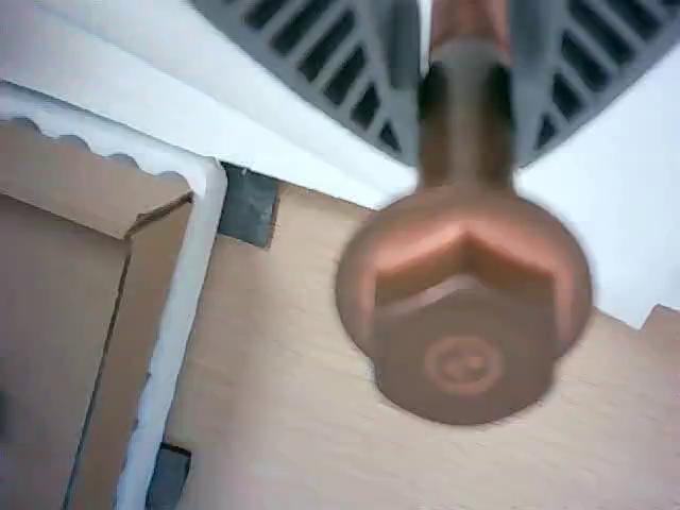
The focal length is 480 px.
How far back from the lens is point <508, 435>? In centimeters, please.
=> 24.9 cm from the camera.
